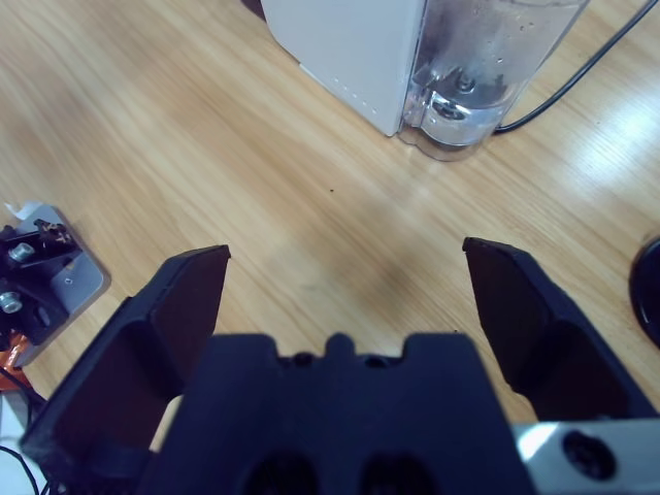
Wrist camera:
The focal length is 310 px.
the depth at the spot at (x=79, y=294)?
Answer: It's roughly 26.1 cm from the lens.
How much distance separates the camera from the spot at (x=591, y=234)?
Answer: Maybe 25.9 cm.
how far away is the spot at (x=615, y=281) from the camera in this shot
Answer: Roughly 24.9 cm.
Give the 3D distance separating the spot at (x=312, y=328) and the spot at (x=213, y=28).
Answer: Best guess: 33.9 cm.
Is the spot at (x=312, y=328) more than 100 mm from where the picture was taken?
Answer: yes
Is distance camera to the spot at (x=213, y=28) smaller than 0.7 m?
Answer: yes
